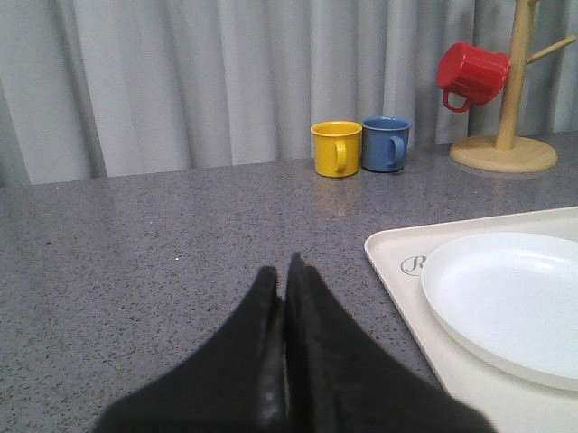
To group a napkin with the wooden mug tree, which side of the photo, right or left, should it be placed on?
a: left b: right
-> b
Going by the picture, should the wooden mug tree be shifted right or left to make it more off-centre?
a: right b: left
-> a
